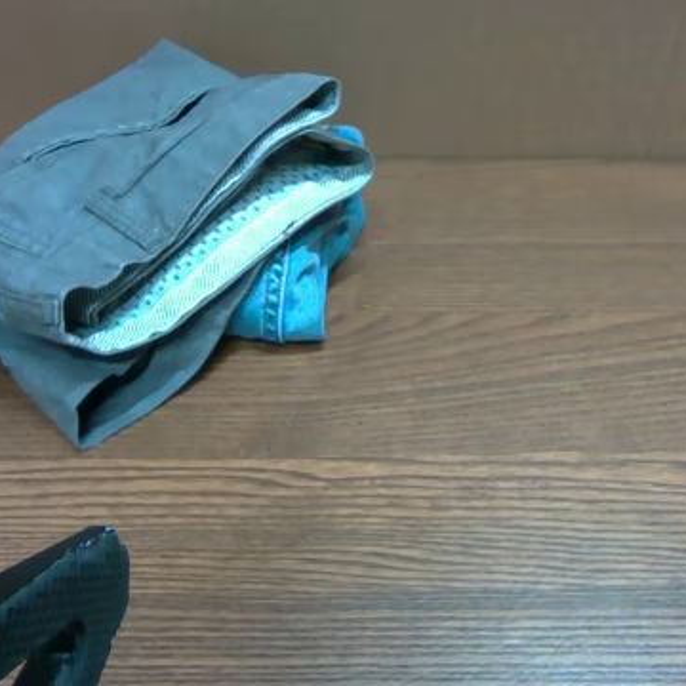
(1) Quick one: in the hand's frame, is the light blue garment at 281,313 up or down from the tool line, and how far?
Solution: You'd move 2.8 inches down.
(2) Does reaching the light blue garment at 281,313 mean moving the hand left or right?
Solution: I'd say left.
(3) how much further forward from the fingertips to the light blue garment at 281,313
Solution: 10.4 inches.
